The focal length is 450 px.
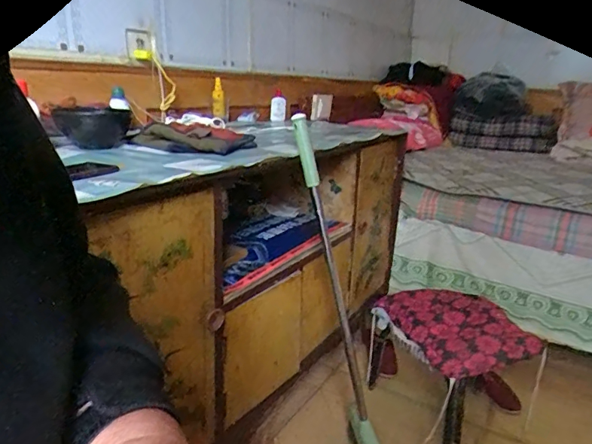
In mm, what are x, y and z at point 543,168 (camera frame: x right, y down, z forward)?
(923, -198, 1687)

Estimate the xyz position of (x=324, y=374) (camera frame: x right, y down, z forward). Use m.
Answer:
(0.099, 0.534, 1.583)

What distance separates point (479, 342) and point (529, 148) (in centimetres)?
124.0

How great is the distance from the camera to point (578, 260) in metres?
1.355

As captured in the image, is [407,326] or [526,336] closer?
[526,336]

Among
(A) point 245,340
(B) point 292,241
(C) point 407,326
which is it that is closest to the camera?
(A) point 245,340

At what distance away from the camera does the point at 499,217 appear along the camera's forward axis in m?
1.476

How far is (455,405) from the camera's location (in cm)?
117.4

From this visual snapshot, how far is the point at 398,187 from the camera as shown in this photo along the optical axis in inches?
67.14

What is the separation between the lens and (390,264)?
5.627 feet

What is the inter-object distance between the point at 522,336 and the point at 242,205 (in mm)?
886

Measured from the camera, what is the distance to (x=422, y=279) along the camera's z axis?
5.462 feet

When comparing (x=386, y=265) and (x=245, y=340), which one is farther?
(x=386, y=265)

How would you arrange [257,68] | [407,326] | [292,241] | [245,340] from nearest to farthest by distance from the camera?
[245,340] → [407,326] → [292,241] → [257,68]

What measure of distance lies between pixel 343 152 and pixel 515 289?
73.8cm

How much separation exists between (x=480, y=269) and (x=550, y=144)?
67.1 cm

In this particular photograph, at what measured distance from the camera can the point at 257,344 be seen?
3.593 feet

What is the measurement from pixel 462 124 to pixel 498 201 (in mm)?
1221

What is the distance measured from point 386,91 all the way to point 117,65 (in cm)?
148.9

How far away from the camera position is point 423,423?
1332 mm

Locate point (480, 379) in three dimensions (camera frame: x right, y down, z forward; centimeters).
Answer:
(59.5, 50.8, 145.6)

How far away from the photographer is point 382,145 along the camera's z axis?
1426 millimetres

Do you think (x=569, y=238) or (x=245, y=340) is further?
(x=569, y=238)
